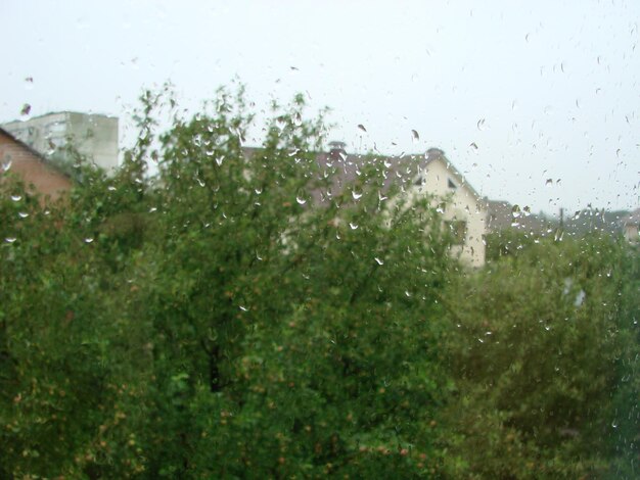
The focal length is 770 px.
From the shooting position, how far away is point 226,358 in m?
3.38

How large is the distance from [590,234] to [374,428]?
1.43m

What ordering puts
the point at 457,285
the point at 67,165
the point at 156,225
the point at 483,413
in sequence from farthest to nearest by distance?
the point at 483,413 → the point at 457,285 → the point at 156,225 → the point at 67,165

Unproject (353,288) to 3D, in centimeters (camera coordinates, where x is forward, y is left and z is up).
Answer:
(390, -17, -25)

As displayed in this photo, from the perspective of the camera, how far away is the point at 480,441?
4.69 metres

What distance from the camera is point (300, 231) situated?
11.6 feet

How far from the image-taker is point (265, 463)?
313 centimetres

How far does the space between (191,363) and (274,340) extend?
1.37ft

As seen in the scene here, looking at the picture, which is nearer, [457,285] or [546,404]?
[457,285]

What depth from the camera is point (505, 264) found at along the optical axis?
3.89 m

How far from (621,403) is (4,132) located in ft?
10.1

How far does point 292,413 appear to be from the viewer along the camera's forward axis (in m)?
3.17

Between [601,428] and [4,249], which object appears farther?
[601,428]

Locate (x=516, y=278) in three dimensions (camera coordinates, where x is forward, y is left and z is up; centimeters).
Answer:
(439, -113, -22)

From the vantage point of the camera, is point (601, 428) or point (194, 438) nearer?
point (194, 438)

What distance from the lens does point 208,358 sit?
11.2ft

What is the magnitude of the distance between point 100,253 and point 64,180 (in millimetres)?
318

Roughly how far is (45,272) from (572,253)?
2.33 m

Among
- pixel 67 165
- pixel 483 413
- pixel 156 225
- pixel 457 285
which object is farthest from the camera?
pixel 483 413

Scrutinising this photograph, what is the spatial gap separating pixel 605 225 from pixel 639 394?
1.19 metres

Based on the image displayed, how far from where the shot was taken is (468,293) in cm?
430

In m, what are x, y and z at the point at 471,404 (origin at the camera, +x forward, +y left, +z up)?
(4.71, -0.93, -1.02)

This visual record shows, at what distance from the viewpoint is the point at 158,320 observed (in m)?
3.31
